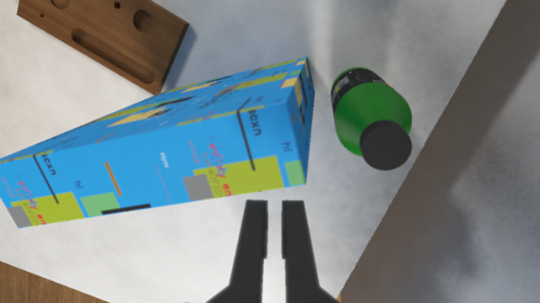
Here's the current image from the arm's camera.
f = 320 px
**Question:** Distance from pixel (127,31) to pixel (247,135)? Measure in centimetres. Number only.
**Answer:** 29.9

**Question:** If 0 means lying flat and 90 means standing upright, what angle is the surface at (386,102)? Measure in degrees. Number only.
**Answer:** 67

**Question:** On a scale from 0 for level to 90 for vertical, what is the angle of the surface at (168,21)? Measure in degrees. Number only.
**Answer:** 0

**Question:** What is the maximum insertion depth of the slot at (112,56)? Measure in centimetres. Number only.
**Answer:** 0.8

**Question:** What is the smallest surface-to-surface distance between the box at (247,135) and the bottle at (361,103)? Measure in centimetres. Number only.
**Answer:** 1.8

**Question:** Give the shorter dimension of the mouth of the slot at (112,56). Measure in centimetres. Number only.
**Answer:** 1.9

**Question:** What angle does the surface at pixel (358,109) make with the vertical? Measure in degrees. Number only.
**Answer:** 23

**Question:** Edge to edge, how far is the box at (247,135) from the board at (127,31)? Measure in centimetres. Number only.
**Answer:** 0.7

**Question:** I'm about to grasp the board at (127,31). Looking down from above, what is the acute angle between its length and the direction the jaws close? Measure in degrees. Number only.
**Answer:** 30

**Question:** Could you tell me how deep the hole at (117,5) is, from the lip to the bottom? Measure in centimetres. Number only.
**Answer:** 0.6

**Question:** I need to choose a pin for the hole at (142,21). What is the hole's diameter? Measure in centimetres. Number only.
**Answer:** 2.4

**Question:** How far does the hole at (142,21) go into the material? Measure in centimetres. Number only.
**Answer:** 0.7

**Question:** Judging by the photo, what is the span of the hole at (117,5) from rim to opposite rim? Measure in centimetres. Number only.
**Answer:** 0.8

